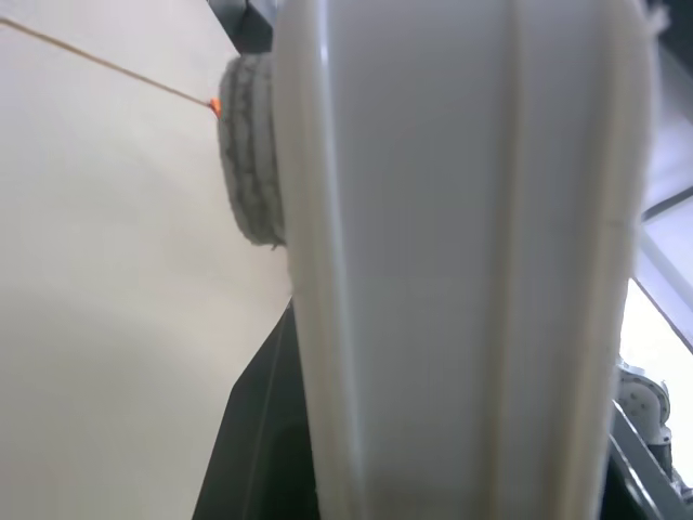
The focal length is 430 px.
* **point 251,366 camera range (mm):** 68
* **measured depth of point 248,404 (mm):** 63
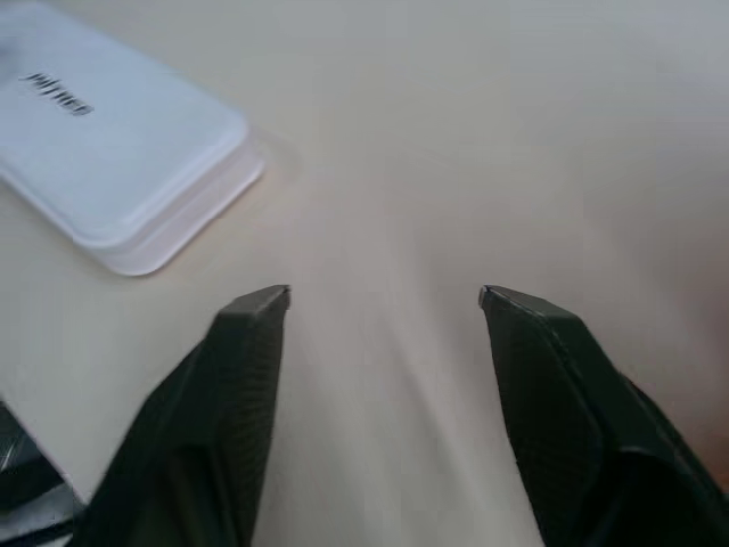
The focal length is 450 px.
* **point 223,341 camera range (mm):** 69
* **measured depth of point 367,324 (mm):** 160
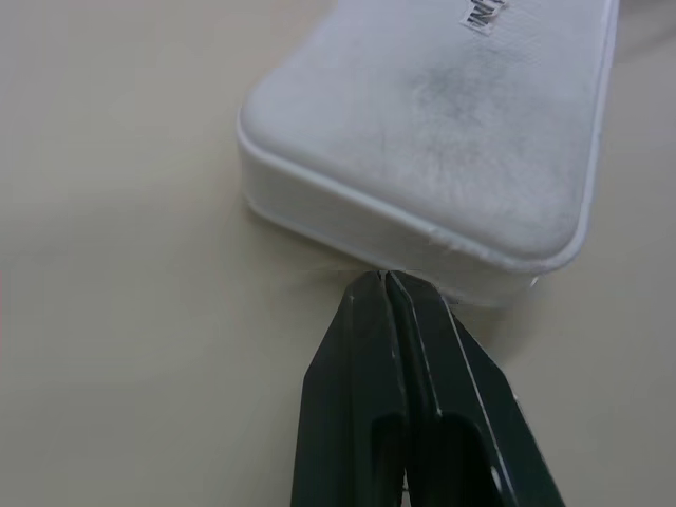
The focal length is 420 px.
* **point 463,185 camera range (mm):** 90
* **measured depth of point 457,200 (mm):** 88
